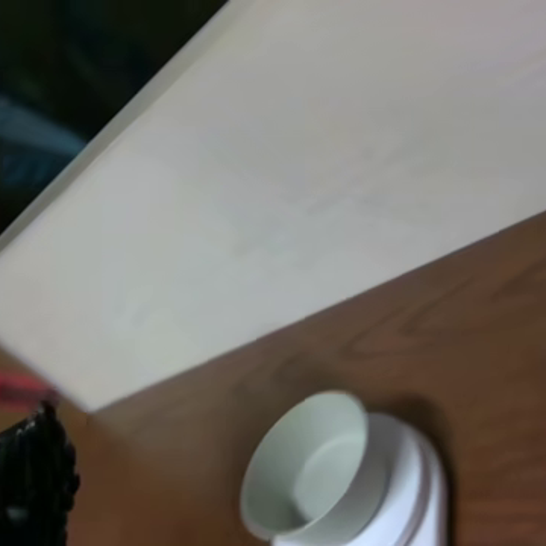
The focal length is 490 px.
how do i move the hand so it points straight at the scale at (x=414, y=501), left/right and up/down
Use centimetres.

7.9 centimetres to the right and 21.7 centimetres down

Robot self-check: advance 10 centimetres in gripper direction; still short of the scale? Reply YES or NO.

YES

